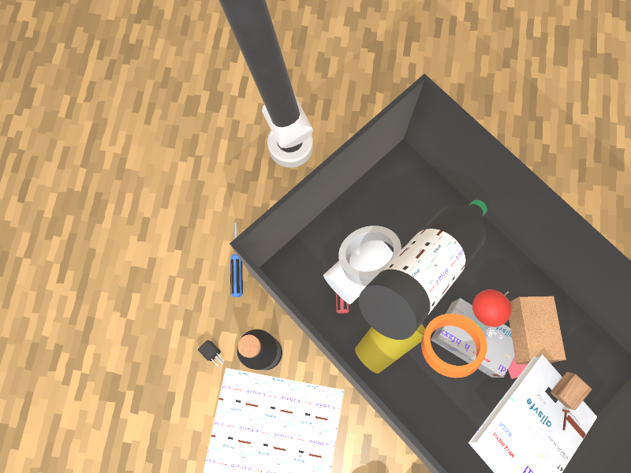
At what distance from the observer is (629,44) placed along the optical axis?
1.100m

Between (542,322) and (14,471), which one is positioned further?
(14,471)

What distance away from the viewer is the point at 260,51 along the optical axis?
2.212ft

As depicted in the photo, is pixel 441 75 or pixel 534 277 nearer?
pixel 534 277

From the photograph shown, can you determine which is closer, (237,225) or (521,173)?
(521,173)

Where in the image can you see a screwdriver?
[236,273]

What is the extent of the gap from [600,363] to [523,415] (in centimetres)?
26.7

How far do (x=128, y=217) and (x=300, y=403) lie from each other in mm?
467

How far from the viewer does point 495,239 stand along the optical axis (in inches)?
39.29

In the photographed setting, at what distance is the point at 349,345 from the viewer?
95.2 centimetres

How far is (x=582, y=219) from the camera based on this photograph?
78.1cm

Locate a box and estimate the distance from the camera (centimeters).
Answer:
(467, 344), 88.7 centimeters

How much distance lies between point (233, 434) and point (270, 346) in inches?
8.81

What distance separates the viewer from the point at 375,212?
1.012 meters

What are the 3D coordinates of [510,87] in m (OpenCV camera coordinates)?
(0.389, -0.296, 1.078)

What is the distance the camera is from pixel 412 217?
39.75 inches

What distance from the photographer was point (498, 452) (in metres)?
0.739

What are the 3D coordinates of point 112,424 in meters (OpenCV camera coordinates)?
(-0.347, 0.322, 0.925)

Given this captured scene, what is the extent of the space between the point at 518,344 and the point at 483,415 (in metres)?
0.151
